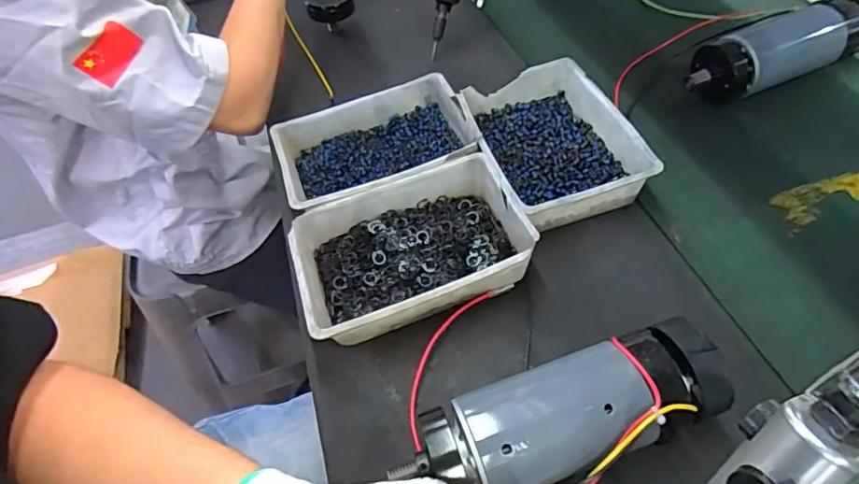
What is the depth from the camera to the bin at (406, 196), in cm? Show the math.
Edge pixels: (302, 308), (536, 229)
True size across the line of sight ≈ 22.7 cm
Size in the image = √((536 - 302)² + (308 - 229)²) = 247 px
Focal length ≈ 530 px
Distance = focal length · true size / size in the image = 530 · 22.7 / 247 = 48.7 cm
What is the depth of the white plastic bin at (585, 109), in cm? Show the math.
Edge pixels: (531, 67), (606, 212)
True size across the line of sight ≈ 17.2 cm
Size in the image = √((606 - 531)² + (212 - 67)²) = 163 px
Distance = focal length · true size / size in the image = 530 · 17.2 / 163 = 55.9 cm
